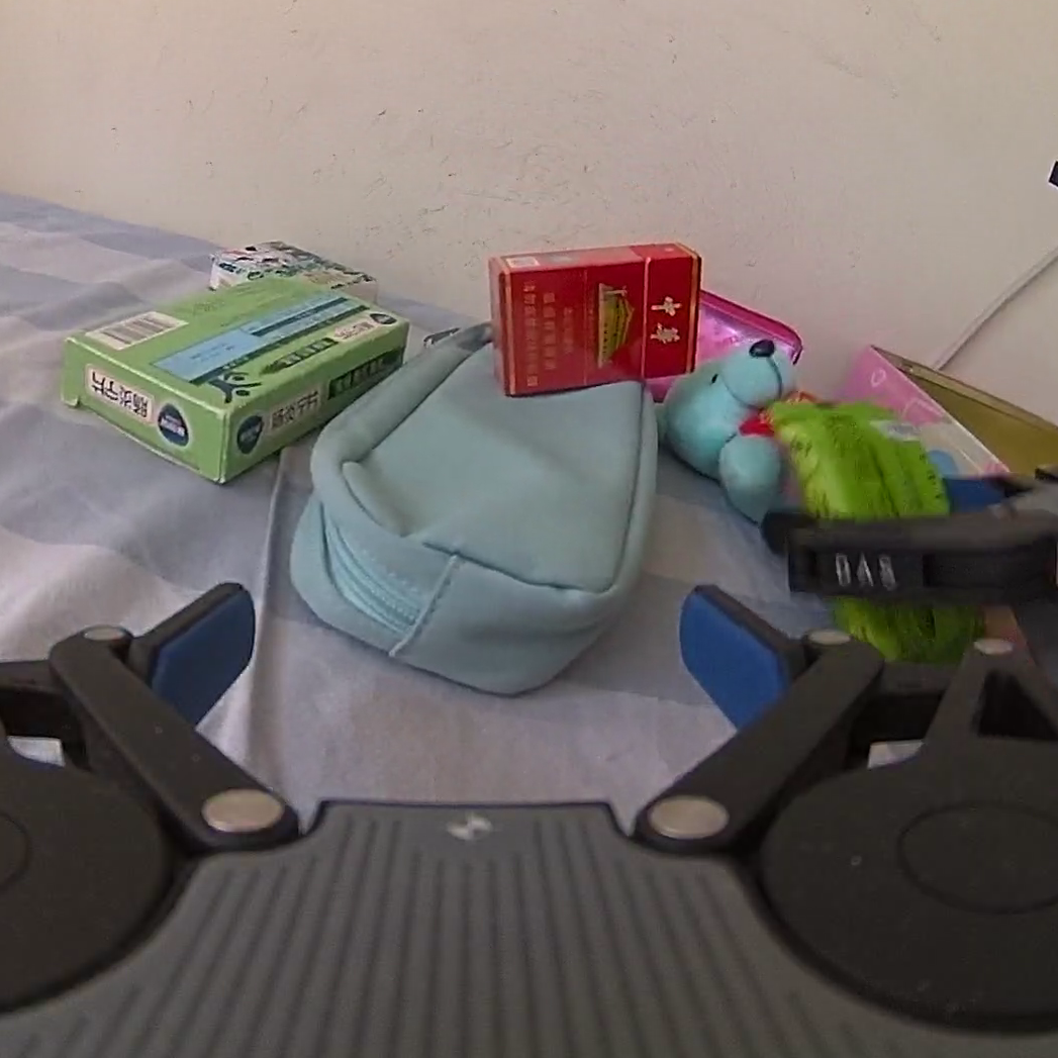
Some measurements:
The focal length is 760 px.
(1) Looking at a transparency of this image from its reverse side, is the green box at (221, 377) to the right or left?
Solution: right
(2) If the camera pans left, will the teal plush bear at (715, 427) drift toward the middle of the frame?
Solution: no
(3) Which side, right or left, should the arm veer to avoid clipping the teal plush bear at (715, 427)?
Solution: left
